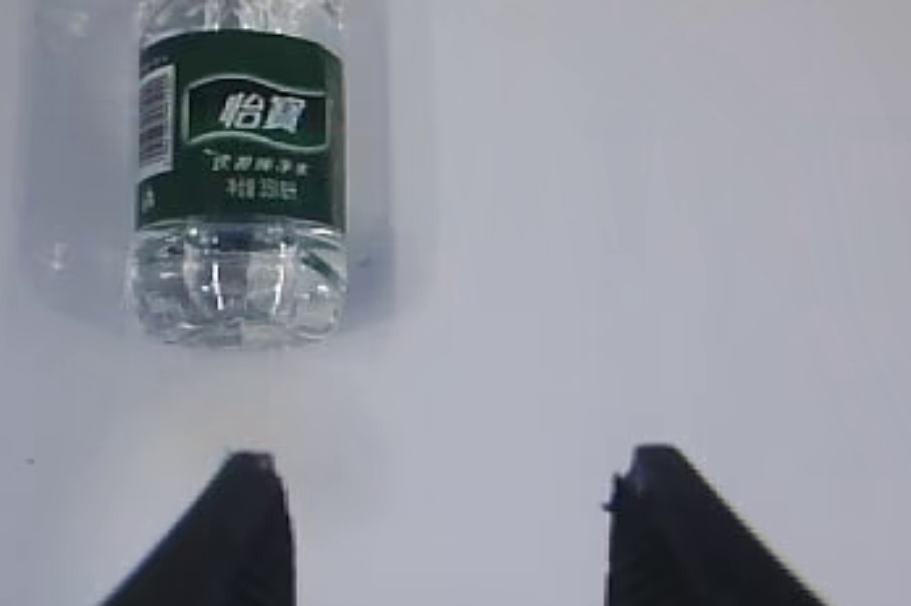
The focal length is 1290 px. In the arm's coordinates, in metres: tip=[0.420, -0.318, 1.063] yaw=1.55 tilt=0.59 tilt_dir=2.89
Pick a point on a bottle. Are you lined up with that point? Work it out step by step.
Bottle: at (240, 266)
Where the gripper would land: (294, 435)
Offset right in the image ≈ -0.017 m
Offset up in the image ≈ 0.047 m
Image right, in the arm's axes = (cos(yaw), sin(yaw)) = (cos(1.55), sin(1.55)) = (0.021, 1.000)
Image up, in the arm's axes = (-sin(yaw), cos(yaw)) = (-1.000, 0.021)
Move = offset right * image right + offset up * image up = -0.017 * (0.021, 1.000) + 0.047 * (-1.000, 0.021) = (-0.047, -0.016) m
New position = tip + move = (0.420, -0.318) + (-0.047, -0.016) = (0.373, -0.334) m
Length of the move = sqrt((-0.047)^2 + (-0.016)^2) = 0.050 m
Lined up (within 0.02 m)? 0.050 >= 0.02, so no
